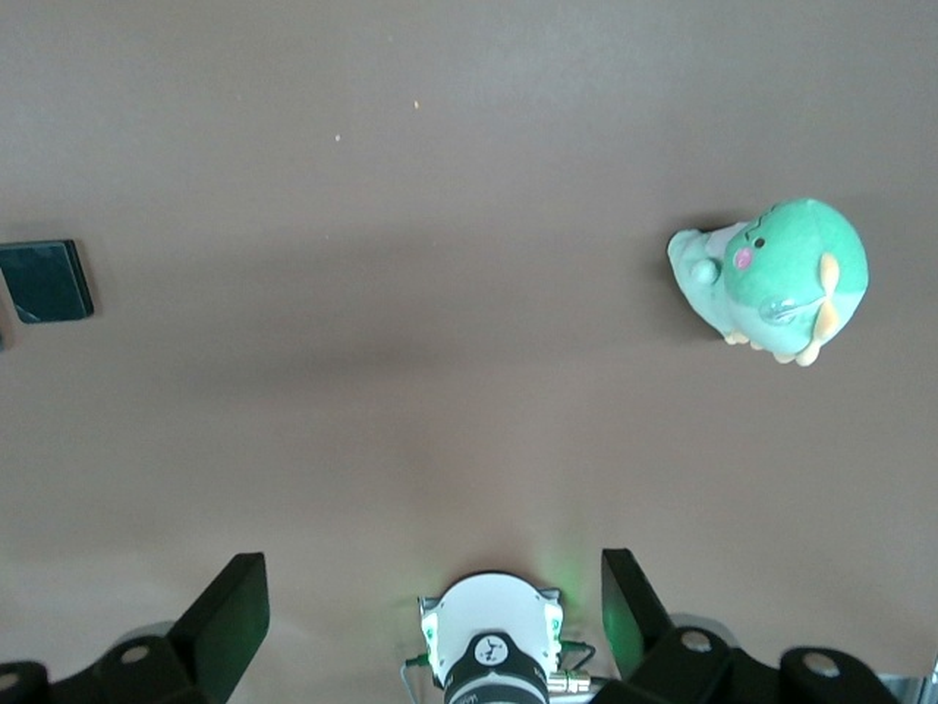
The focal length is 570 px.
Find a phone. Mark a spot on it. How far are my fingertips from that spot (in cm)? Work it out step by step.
Where the fingertips would meet: at (435, 560), depth ≈ 16.4 cm
Phone: at (49, 280), depth ≈ 57.8 cm
Ahead = object depth - fingertip depth = 57.8 - 16.4 = 41.4 cm
Right of the fingertips ≈ -42.5 cm
Down from the fingertips ≈ -13.5 cm
Distance = √(ahead² + right² + down²) = √(41.4² + (-42.5)² + (-13.5)²) = 60.8 cm
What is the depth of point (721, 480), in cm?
68.9
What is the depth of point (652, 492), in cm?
69.5
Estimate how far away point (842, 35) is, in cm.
51.6
